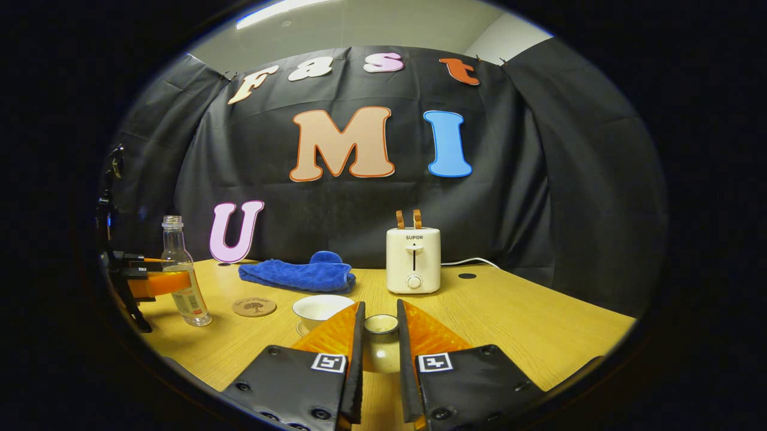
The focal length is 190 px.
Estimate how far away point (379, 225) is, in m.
0.68
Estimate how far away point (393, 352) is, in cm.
9.5
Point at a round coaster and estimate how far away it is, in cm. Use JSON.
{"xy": [251, 307], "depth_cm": 27.9}
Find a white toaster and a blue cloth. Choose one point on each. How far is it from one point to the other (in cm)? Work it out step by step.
White toaster: pixel (414, 246), depth ≈ 41.3 cm
Blue cloth: pixel (323, 276), depth ≈ 44.5 cm
Difference across the image ≈ 23.6 cm
Depth difference = 44.5 - 41.3 = 3.2 cm
Total distance = sqrt(difference across the image^2 + depth difference^2) = sqrt(23.6^2 + 3.2^2) = 23.8 cm
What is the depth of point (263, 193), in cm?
66.7
